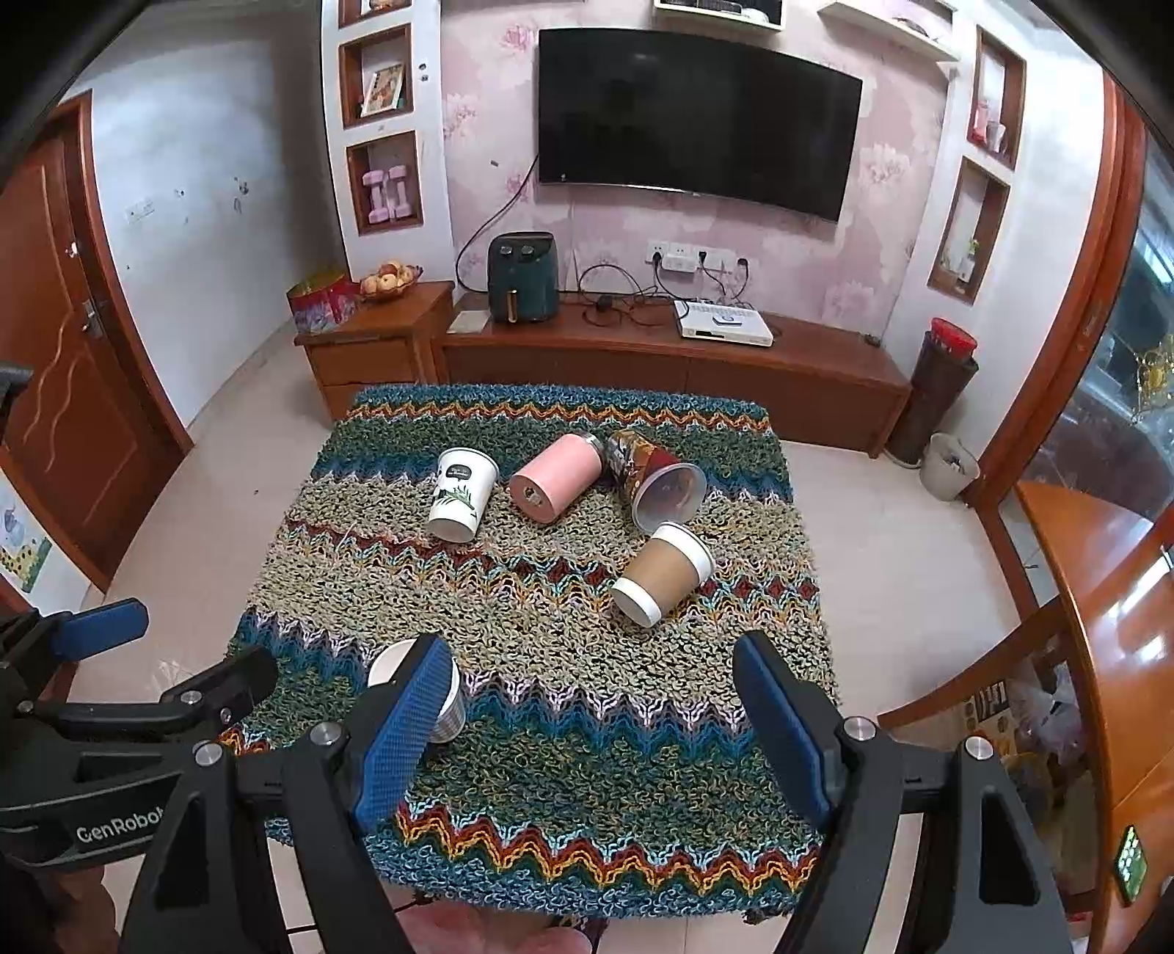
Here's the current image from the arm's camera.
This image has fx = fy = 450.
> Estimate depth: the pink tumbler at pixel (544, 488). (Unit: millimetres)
465mm
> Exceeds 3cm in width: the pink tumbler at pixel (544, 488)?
yep
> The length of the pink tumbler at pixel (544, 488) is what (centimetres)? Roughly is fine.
12cm
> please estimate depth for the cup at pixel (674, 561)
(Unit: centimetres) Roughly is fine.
41cm
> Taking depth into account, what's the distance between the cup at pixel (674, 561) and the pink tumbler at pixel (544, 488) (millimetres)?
154mm
